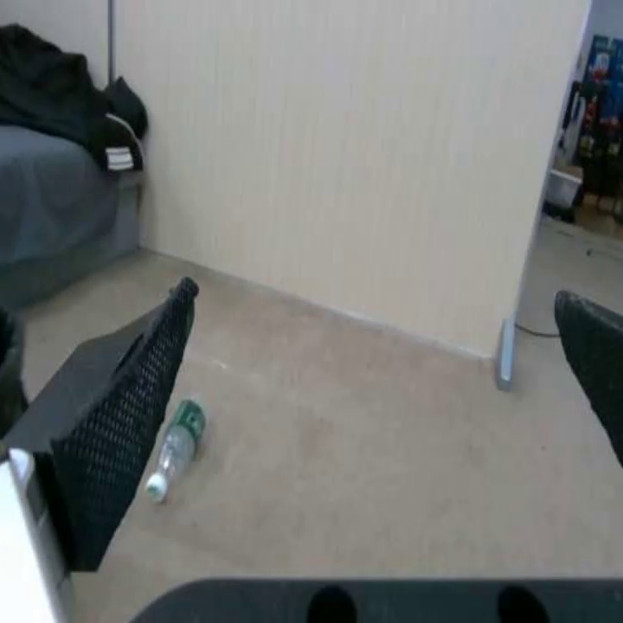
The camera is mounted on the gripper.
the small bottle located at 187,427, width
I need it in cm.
~5.0 cm

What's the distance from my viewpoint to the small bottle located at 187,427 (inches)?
~28.5 in

